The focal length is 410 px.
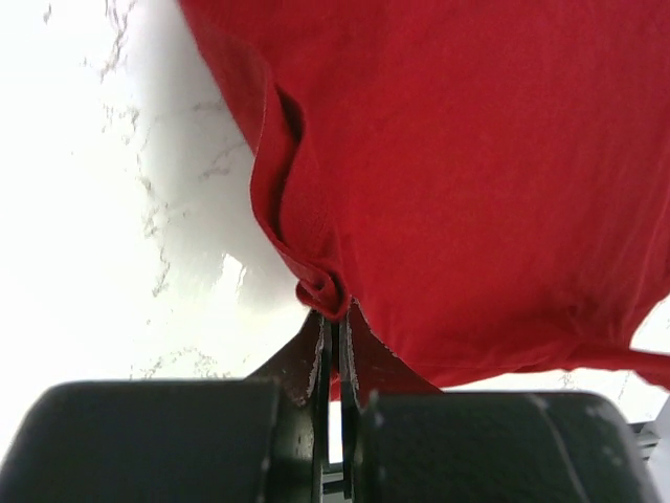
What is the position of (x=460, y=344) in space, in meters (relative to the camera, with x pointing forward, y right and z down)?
(0.352, 0.102, 0.078)

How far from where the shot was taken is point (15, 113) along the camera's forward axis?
0.174m

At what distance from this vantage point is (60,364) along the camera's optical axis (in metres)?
0.218

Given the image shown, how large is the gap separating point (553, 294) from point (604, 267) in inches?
3.06

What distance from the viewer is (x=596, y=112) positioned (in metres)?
0.341

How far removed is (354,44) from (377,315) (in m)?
0.182

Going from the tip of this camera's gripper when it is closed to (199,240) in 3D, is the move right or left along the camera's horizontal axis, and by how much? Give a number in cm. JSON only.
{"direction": "left", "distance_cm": 7.8}

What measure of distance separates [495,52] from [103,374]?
1.043 feet

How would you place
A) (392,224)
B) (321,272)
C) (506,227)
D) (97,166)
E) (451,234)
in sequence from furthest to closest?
(506,227), (451,234), (392,224), (97,166), (321,272)

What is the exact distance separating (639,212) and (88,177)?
19.17 inches

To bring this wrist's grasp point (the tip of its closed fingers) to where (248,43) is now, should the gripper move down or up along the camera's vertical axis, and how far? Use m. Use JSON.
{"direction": "up", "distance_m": 0.120}

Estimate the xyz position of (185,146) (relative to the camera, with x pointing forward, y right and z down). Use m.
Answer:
(0.210, -0.080, -0.055)

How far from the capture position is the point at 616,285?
0.450 meters

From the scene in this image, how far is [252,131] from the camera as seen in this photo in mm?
215

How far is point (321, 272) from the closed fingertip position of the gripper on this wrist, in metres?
0.018

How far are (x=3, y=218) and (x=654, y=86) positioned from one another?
0.490m

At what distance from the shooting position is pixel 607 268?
43.0 centimetres

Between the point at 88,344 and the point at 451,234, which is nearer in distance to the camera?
the point at 88,344

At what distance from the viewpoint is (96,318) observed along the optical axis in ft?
0.717

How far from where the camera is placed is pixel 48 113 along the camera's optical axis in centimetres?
17.9

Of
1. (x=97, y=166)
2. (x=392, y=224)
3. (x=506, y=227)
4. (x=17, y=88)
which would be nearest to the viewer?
(x=17, y=88)

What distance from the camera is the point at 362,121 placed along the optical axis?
0.249 metres

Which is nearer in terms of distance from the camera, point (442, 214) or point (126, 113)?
point (126, 113)

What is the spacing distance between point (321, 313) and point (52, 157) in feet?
0.507

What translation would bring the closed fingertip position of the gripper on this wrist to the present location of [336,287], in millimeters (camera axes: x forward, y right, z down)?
(-12, 0, -7)

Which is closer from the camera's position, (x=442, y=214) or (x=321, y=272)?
(x=321, y=272)

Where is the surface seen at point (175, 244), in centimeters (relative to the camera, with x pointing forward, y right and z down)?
(22.4, -9.1, -0.5)
